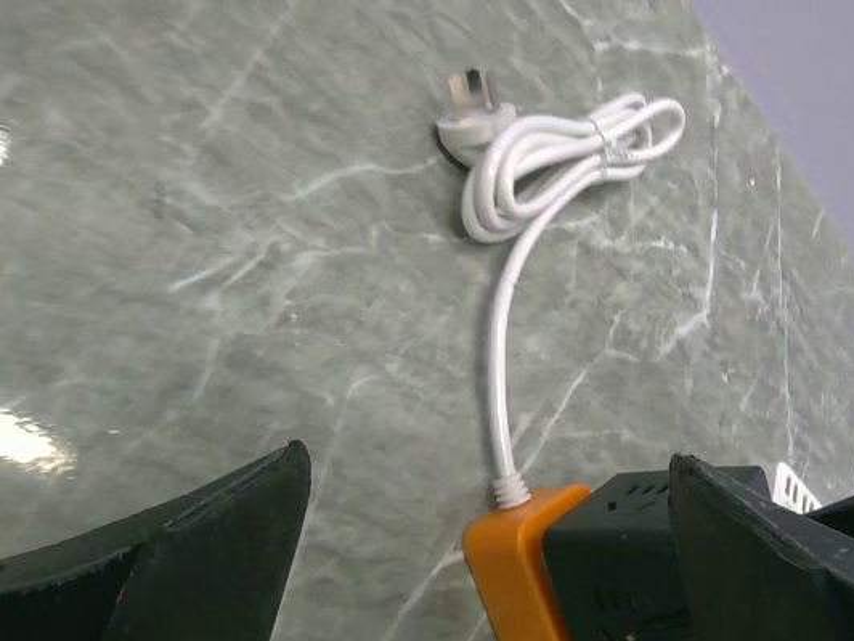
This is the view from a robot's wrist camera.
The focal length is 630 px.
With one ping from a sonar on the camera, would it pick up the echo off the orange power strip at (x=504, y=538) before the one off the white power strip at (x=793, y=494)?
yes
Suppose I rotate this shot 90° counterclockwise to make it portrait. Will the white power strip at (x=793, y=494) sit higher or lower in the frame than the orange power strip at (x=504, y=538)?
higher
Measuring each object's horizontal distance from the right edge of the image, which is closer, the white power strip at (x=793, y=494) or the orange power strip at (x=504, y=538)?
the white power strip
